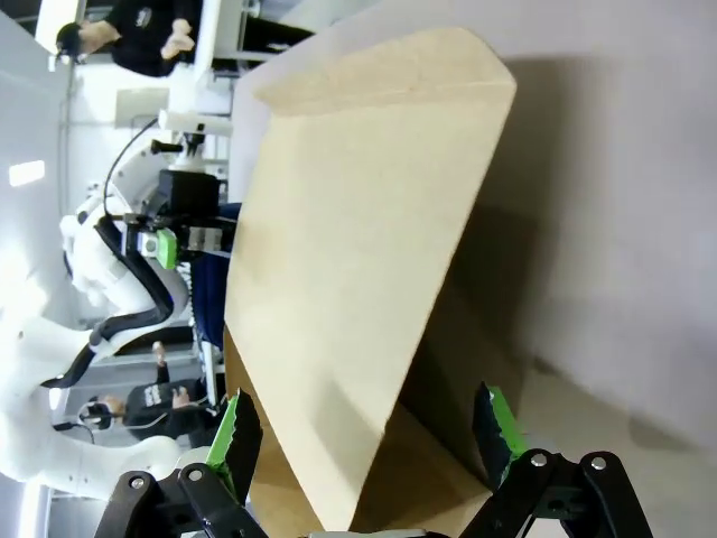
For point [511, 374] and point [387, 382], how much farther from the camera is the first?
Answer:
about 4.4 centimeters
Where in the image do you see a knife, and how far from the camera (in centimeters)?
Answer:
not in this picture
Find the lid and give the pixel.
Answer:
[359, 248]
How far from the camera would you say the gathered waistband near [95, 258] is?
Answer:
not in view
